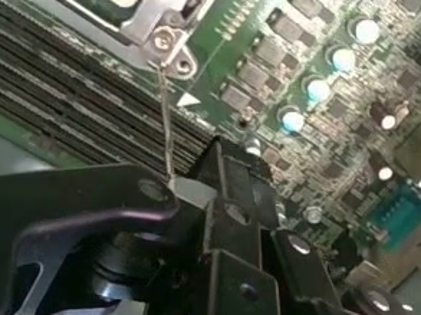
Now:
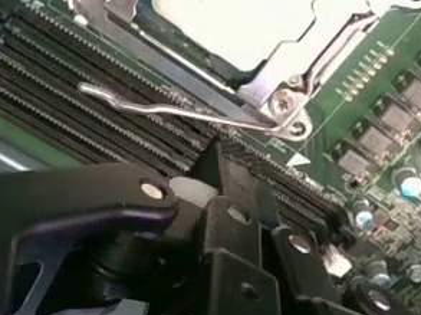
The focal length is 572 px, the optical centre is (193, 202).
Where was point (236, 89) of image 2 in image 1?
[119, 27]
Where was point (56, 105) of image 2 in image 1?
out of view
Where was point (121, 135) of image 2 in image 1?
[18, 77]
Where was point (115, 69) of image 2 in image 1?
[7, 10]
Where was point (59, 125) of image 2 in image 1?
out of view
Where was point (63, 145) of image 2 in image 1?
out of view
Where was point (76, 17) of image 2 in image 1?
out of view
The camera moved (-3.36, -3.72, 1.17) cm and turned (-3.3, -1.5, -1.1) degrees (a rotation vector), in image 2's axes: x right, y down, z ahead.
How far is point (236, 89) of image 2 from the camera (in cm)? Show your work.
Match in image 1: (119, 27)
Lens distortion: small
Without the rotation = (119, 27) rotated by (3.3, 1.5, 1.1) degrees = (137, -10)
Shift in x = 137 − 236 = -99 px
Pixels from centre = 137 − 193 = -56 px
Depth = (focal length × move right − pixels from centre × move ahead) / shift = (572 × (-3.36) − (-56) × 1.17) / (-99) = (-1921.92 − (-65.52)) / (-99) = -1856.4 / (-99) = 18.8 cm
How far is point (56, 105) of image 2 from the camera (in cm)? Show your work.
Match in image 1: out of view, so can't triangulate
Depth by eye ≈ 19.3 cm
